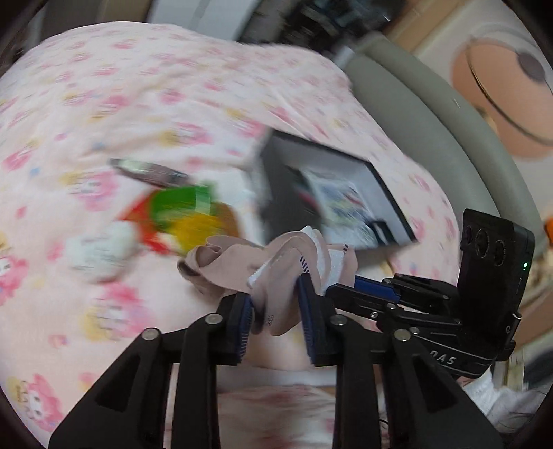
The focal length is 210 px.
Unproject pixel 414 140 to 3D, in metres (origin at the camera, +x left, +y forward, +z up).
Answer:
(-0.641, 0.765, 0.395)

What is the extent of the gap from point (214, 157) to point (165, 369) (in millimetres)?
361

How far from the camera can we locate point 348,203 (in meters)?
0.44

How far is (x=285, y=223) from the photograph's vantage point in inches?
10.81

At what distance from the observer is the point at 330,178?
0.48 meters

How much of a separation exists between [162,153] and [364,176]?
45.6 centimetres

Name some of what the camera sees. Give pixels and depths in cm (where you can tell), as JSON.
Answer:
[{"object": "pink patterned bedsheet", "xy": [156, 86], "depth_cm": 37.1}, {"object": "beige fabric wrap", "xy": [238, 262]}, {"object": "black-rimmed box", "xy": [387, 195], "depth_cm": 44.0}, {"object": "dark flat packet", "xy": [149, 171], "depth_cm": 27.9}]

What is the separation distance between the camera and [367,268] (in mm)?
397

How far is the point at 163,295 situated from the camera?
211 millimetres

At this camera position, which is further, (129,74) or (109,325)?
(129,74)

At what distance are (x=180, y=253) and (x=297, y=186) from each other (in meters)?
0.23

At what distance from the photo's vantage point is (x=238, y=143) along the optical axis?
0.41m

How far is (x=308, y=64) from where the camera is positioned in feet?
2.70

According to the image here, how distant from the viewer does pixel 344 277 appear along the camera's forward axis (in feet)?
0.50

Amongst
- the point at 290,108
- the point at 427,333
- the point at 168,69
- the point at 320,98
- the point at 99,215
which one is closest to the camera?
the point at 427,333

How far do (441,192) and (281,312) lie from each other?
0.76m

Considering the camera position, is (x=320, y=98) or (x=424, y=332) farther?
(x=320, y=98)

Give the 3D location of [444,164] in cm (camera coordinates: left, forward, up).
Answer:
(-72.3, 66.9, 26.3)
